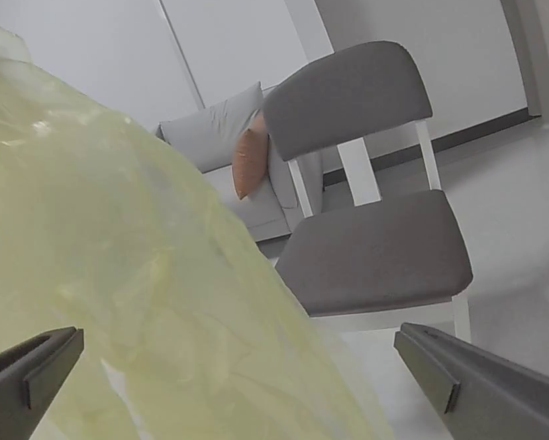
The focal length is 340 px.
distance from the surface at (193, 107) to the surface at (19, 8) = 1.85 meters
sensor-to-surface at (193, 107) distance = 2.20 meters
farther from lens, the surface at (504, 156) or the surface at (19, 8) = the surface at (19, 8)
